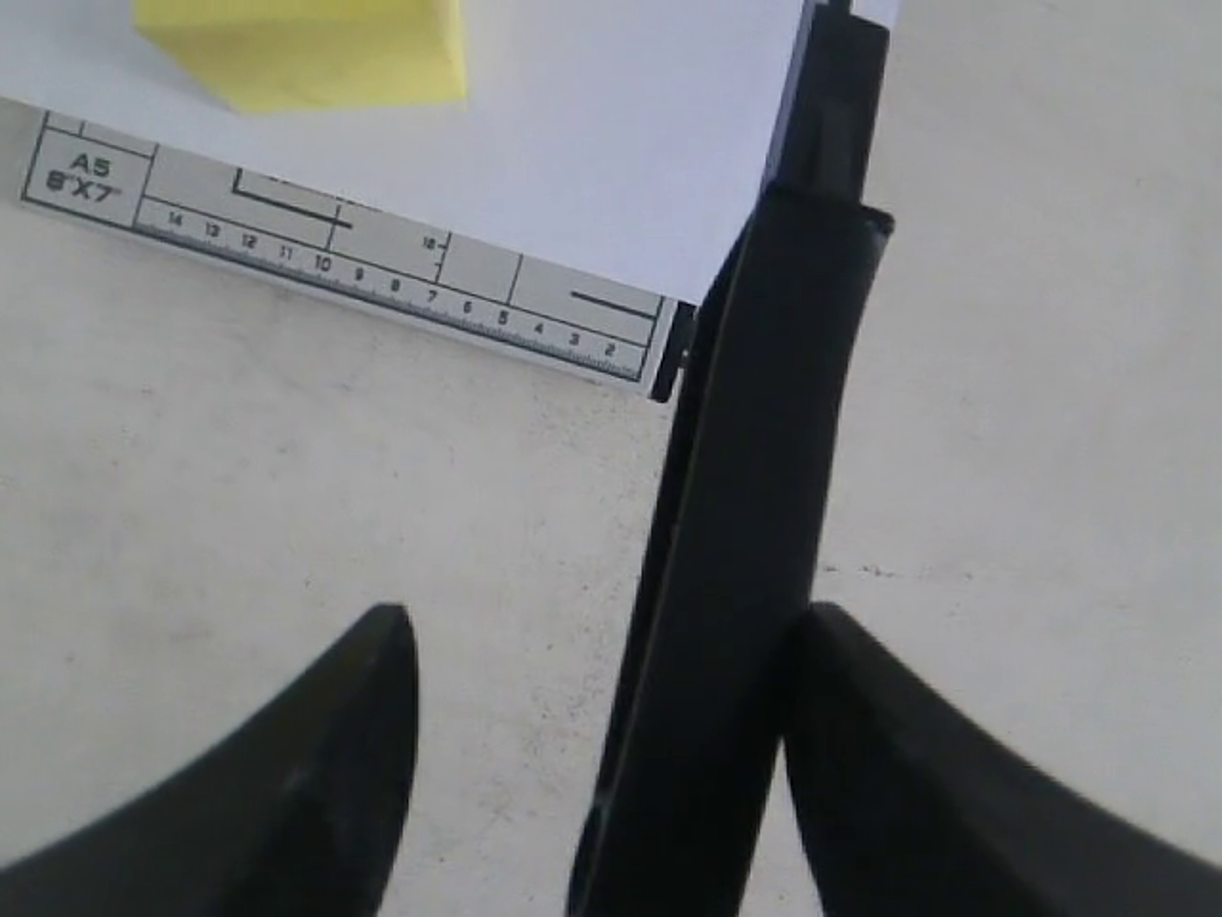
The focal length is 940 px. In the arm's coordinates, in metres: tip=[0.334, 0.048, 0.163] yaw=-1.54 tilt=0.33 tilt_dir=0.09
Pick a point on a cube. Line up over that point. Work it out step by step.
Cube: pixel (270, 56)
Where the gripper would land: (603, 667)
Offset right in the picture ≈ -0.077 m
Offset up in the picture ≈ 0.107 m
Picture right, in the arm's axes = (cos(yaw), sin(yaw)) = (cos(-1.54), sin(-1.54)) = (0.031, -1.000)
Picture up, in the arm's axes = (-sin(yaw), cos(yaw)) = (1.000, 0.031)
Move = offset right · picture right + offset up · picture up = -0.077 · (0.031, -1.000) + 0.107 · (1.000, 0.031) = (0.105, 0.080) m
Goal = tip + move = (0.334, 0.048) + (0.105, 0.080) = (0.439, 0.128) m
Length of the move = √(0.105² + 0.080²) = 0.132 m
Lined up to begin with (within 0.02 m)? 0.132 ≥ 0.02, so no
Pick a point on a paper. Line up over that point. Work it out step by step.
Paper: pixel (604, 148)
Where the gripper would land: (603, 667)
Offset right in the picture ≈ -0.003 m
Offset up in the picture ≈ 0.100 m
Picture right, in the arm's axes = (cos(yaw), sin(yaw)) = (cos(-1.54), sin(-1.54)) = (0.031, -1.000)
Picture up, in the arm's axes = (-sin(yaw), cos(yaw)) = (1.000, 0.031)
Move = offset right · picture right + offset up · picture up = -0.003 · (0.031, -1.000) + 0.100 · (1.000, 0.031) = (0.100, 0.006) m
Goal = tip + move = (0.334, 0.048) + (0.100, 0.006) = (0.434, 0.054) m
Length of the move = √(0.100² + 0.006²) = 0.100 m
Lined up to begin with (within 0.02 m)? 0.100 ≥ 0.02, so no
